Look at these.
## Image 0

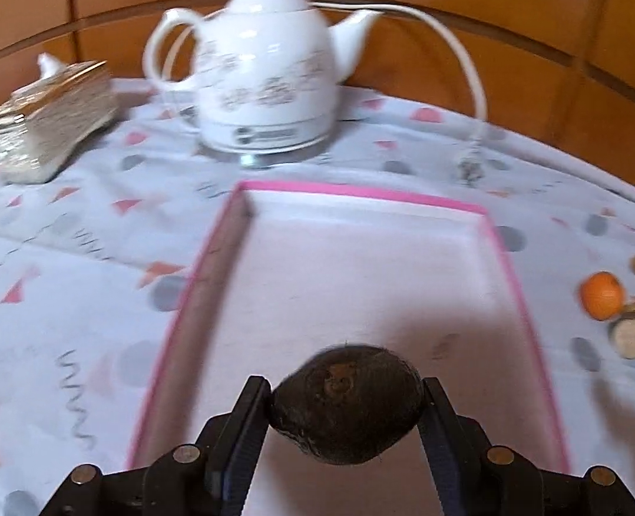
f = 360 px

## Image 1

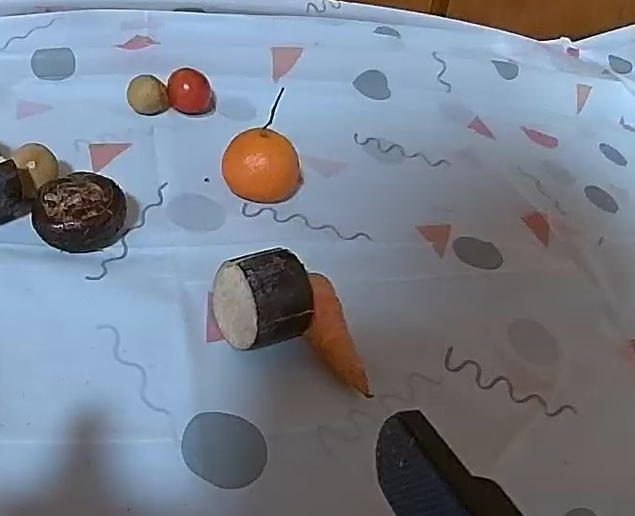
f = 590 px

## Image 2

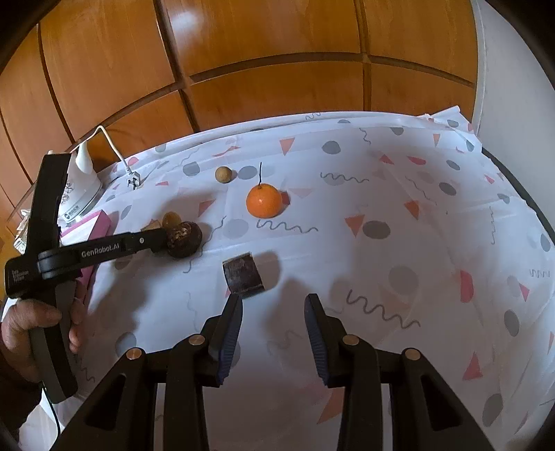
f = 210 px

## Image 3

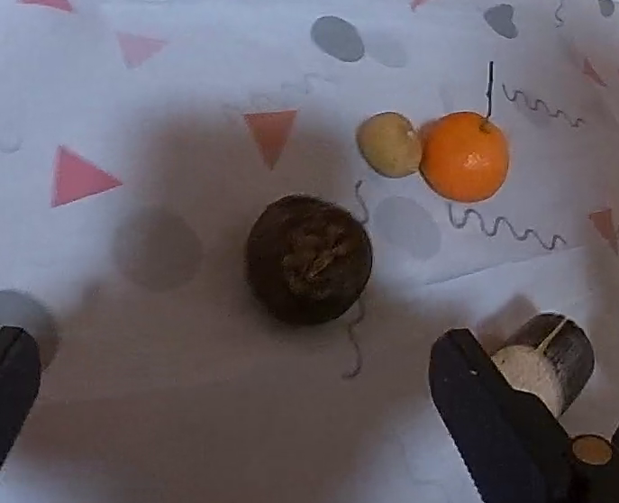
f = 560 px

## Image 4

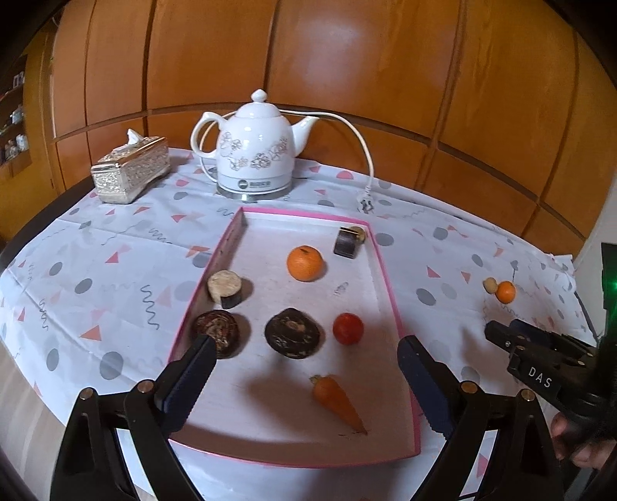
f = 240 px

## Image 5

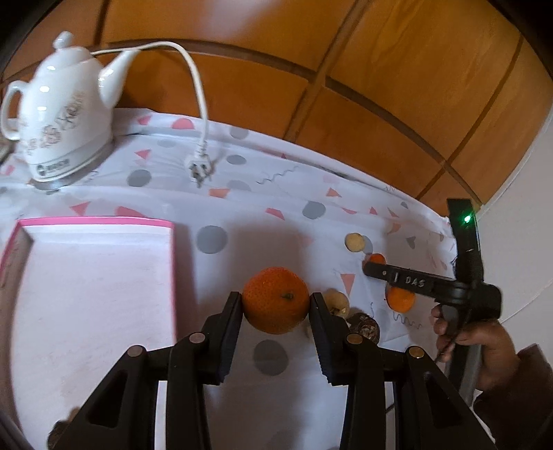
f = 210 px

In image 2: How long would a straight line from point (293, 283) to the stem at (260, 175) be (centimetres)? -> About 18.5 centimetres apart.
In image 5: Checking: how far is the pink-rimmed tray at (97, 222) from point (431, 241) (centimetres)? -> Looks like 55.9 centimetres.
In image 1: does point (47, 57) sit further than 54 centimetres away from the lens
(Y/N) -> N
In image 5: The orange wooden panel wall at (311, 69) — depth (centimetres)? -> Close to 24.3 centimetres.
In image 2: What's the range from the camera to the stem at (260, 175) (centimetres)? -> Roughly 30.5 centimetres from the viewpoint.
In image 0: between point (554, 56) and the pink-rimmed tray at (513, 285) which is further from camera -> That would be point (554, 56).
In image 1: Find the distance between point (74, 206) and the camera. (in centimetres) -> Maybe 24.2 centimetres.
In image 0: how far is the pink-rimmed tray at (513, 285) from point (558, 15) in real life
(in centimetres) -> roughly 36.6 centimetres
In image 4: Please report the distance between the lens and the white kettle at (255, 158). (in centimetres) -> Looks like 35.4 centimetres.
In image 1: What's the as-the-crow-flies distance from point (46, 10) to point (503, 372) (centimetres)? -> ~45.4 centimetres
